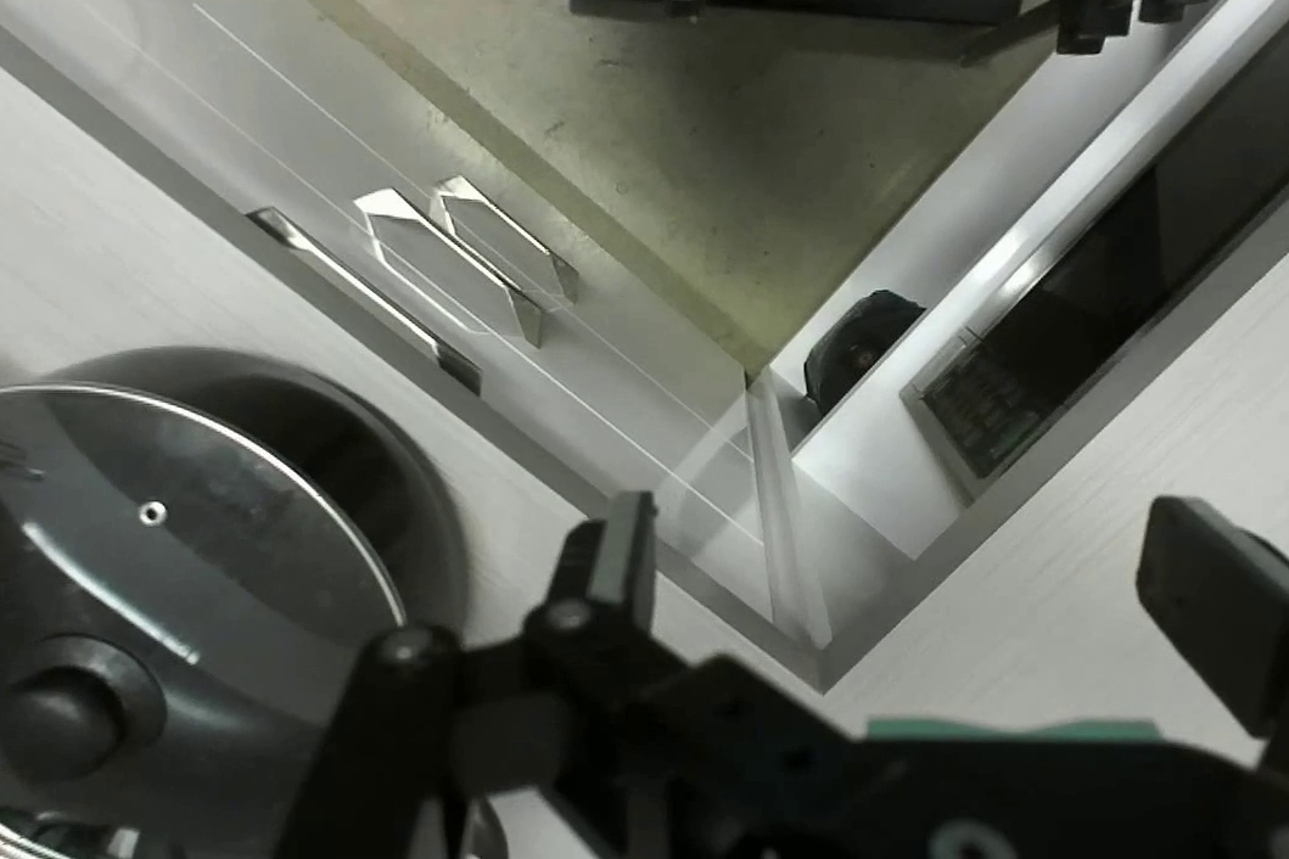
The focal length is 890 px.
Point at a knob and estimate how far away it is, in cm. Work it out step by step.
Position in the image: (62, 714)
Edge pixels: (47, 671), (74, 779)
Span in pixels = √((74 − 47)² + (779 − 671)²) = 111 px
Actual span ≈ 4.1 cm
Depth = focal length × actual span / span in pixels = 890 × 4.1 / 111 = 32.9 cm
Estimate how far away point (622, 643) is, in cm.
11.0
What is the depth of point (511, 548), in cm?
46.6
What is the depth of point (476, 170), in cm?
100.8
